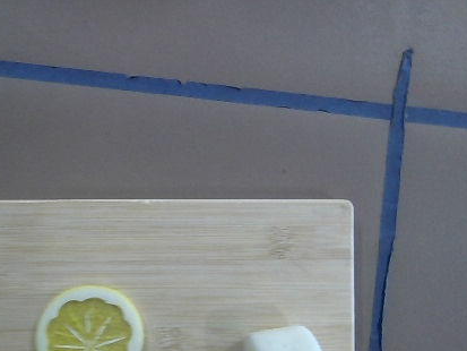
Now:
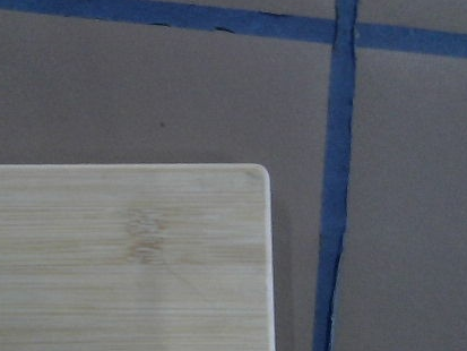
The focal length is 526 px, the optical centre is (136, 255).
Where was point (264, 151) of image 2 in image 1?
[347, 188]
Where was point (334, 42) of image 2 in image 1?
[391, 119]
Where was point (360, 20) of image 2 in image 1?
[408, 105]
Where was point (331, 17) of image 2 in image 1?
[390, 103]
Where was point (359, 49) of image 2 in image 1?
[406, 123]
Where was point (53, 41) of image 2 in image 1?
[217, 118]
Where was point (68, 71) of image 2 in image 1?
[227, 138]
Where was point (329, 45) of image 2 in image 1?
[388, 121]
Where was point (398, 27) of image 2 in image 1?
[432, 109]
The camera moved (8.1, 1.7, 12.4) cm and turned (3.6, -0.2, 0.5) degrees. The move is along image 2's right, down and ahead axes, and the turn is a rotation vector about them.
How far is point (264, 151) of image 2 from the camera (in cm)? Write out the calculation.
Match in image 1: (347, 188)
Lens distortion: small
With the camera's turn undone = (347, 188) rotated by (-3.6, 0.2, -0.5) degrees = (347, 219)
Disparity in x = 347 - 264 = 83 px
Pixels from centre = 347 - 136 = 211 px
Depth = (focal length · move right - pixels from centre · move ahead) / disparity = (526 · 8.1 - 211 · 12.4) / 83 = (4260.6 - 2616.4) / 83 = 1644.2 / 83 = 19.8 cm
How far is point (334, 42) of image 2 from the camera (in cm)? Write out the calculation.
Match in image 1: (391, 119)
Lens distortion: small
With the camera's turn undone = (391, 119) rotated by (-3.6, 0.2, -0.5) degrees = (389, 151)
Disparity in y = 151 - 42 = 109 px
Pixels from centre = 151 - 255 = -104 px
Depth = (focal length · move down - pixels from centre · move ahead) / disparity = (526 · 1.7 - (-104) · 12.4) / 109 = (894.2 - (-1289.6)) / 109 = 2183.8 / 109 = 20.0 cm
